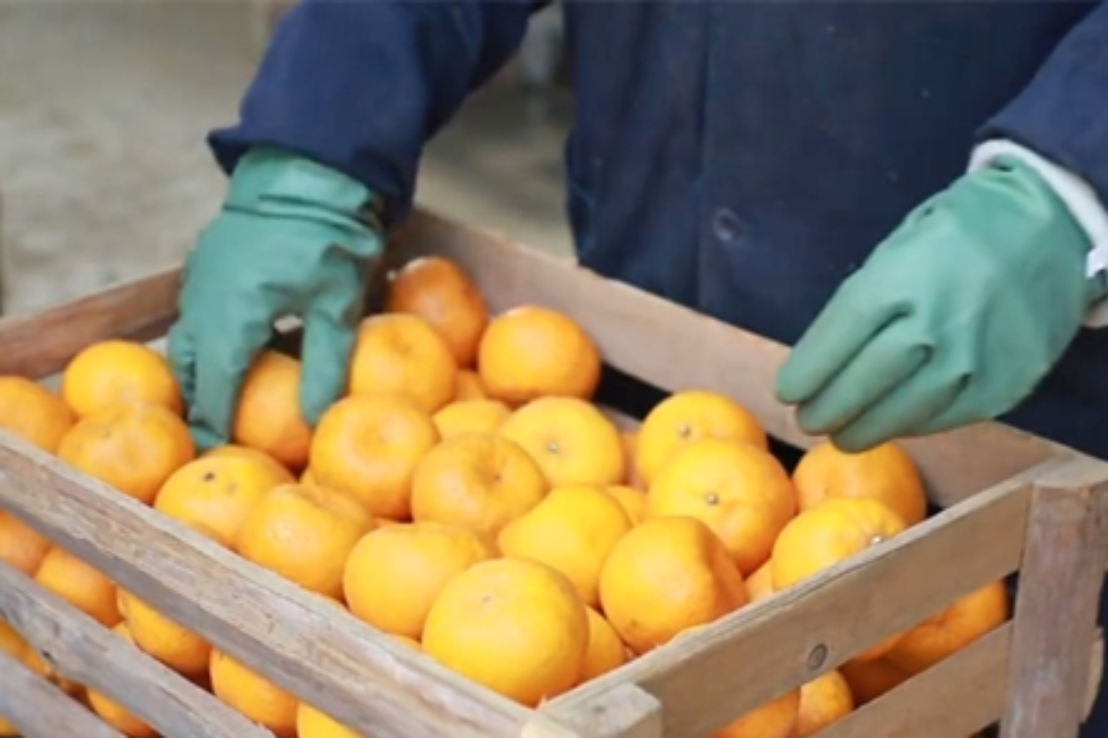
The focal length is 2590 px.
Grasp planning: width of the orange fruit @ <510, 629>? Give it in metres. 0.07m
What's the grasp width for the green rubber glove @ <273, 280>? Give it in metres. 0.10m
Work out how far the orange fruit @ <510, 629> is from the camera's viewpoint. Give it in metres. 1.12m
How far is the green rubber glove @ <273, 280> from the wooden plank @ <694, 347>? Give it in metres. 0.24m
